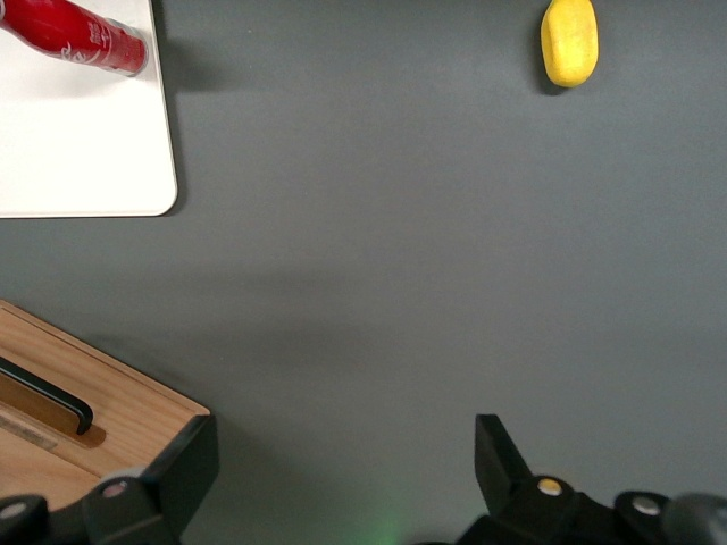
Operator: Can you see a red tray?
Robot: No
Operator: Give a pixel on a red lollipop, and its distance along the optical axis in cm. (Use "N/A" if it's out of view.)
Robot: N/A
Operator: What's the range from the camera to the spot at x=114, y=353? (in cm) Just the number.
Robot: 59.9
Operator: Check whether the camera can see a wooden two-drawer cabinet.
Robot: Yes
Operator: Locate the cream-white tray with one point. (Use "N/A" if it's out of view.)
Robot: x=80, y=149
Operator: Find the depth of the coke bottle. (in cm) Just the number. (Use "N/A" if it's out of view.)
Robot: 39.0
